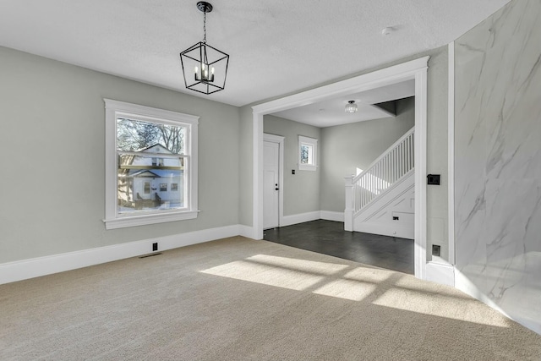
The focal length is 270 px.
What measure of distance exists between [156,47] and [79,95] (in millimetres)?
1376

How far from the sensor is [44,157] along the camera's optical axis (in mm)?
3244

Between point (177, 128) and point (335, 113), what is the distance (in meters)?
3.51

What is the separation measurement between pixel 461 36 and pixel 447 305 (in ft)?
8.68

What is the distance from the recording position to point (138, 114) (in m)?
4.04

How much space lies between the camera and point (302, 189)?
721 cm

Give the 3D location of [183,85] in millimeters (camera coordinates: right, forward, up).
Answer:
(-1371, 4238, 1483)

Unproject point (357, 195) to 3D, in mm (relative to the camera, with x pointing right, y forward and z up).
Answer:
(1893, 5910, -332)

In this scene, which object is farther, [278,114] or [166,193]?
[278,114]

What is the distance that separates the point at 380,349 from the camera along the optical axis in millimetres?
1844

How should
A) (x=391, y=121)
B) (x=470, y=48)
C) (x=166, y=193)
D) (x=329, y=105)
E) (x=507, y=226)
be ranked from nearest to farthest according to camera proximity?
(x=507, y=226) → (x=470, y=48) → (x=166, y=193) → (x=329, y=105) → (x=391, y=121)

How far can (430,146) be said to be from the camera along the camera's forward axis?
305 centimetres

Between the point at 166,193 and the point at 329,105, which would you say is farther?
the point at 329,105

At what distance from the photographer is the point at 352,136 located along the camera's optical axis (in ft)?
23.6

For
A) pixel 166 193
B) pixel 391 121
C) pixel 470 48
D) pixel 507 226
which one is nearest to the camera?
pixel 507 226

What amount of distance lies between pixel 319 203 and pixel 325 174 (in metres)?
0.85

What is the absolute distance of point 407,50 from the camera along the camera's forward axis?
3062mm

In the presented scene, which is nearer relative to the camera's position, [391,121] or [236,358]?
[236,358]

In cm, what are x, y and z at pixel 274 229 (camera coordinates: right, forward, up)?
(9, 621, -113)

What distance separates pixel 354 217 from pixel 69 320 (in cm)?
510

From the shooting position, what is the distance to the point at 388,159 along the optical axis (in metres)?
5.56

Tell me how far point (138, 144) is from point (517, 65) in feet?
14.6

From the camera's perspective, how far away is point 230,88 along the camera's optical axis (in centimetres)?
433
